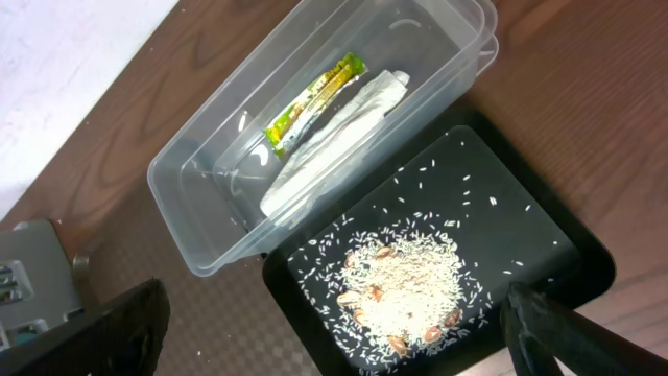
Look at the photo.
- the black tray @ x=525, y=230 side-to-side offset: Right: 17.4 cm
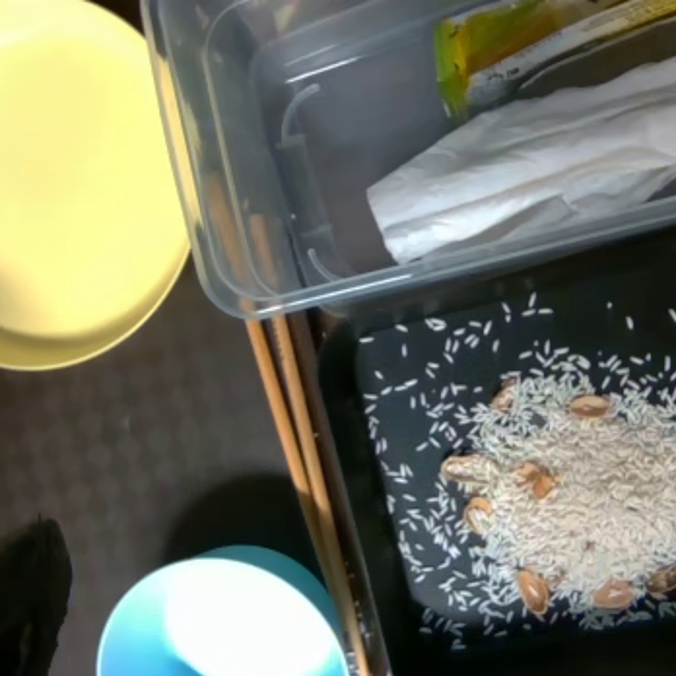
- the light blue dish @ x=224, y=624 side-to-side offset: Left: 7.8 cm
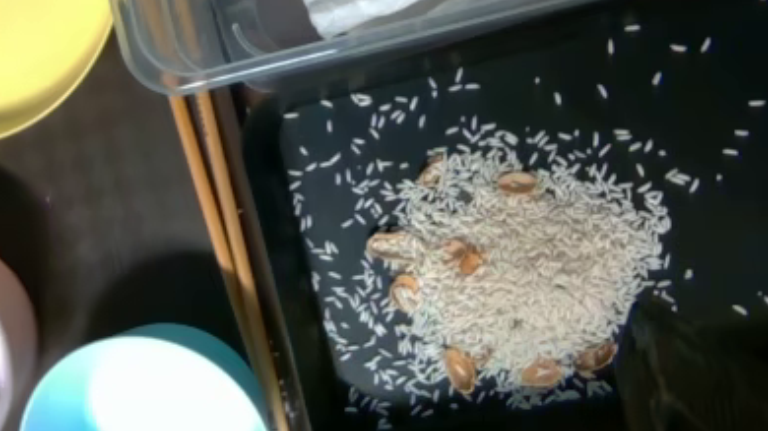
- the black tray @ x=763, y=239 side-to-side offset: Right: 20.9 cm
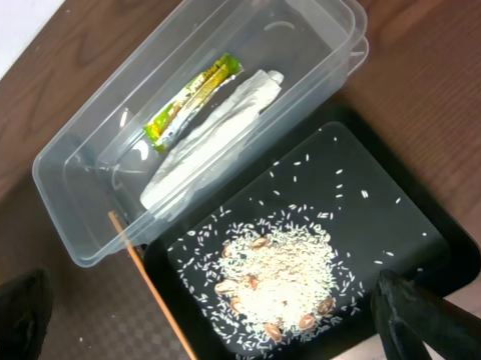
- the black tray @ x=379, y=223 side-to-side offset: Right: 16.1 cm
